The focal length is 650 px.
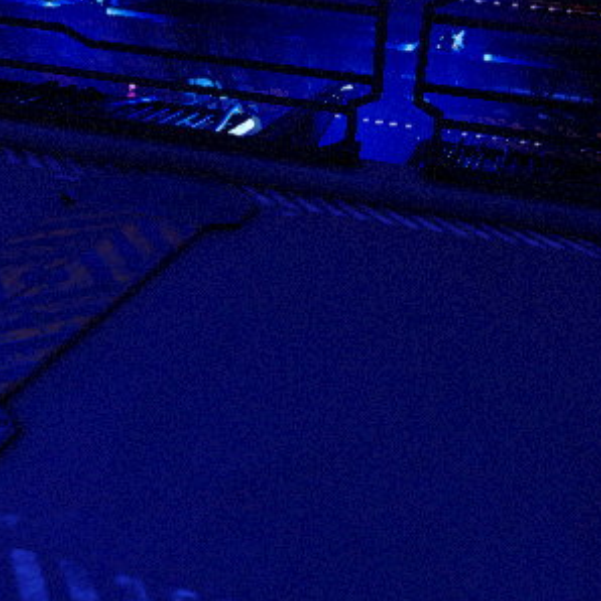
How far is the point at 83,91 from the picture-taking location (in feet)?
23.6

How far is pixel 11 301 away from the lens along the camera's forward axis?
2.87 meters

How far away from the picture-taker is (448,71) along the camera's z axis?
52.3 ft

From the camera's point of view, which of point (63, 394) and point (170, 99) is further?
point (170, 99)

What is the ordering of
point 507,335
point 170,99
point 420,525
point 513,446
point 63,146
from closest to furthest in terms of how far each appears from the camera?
point 420,525
point 513,446
point 507,335
point 63,146
point 170,99

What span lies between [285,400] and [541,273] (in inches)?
69.2

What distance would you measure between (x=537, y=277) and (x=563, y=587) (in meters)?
2.01

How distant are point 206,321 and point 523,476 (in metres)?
1.47

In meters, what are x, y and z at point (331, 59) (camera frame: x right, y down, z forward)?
(0.85, -5.51, 16.14)

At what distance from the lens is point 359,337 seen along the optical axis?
2.73 metres

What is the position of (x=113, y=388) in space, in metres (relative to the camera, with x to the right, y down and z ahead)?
(-0.66, 0.33, 2.38)

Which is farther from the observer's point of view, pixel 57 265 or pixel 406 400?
pixel 57 265

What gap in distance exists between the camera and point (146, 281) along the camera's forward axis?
313 cm

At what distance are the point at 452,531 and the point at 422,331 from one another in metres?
1.15

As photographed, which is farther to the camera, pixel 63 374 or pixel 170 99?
pixel 170 99

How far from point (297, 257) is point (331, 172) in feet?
3.30

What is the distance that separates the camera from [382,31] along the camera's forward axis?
392 cm

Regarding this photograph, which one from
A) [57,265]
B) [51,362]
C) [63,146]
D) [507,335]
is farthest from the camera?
[63,146]

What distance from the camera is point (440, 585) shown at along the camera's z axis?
1.61 metres

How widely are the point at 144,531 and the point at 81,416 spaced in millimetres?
595

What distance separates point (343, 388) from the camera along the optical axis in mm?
2406

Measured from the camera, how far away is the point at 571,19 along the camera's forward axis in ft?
55.7

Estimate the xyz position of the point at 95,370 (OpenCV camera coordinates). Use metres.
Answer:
(-0.75, 0.28, 2.48)
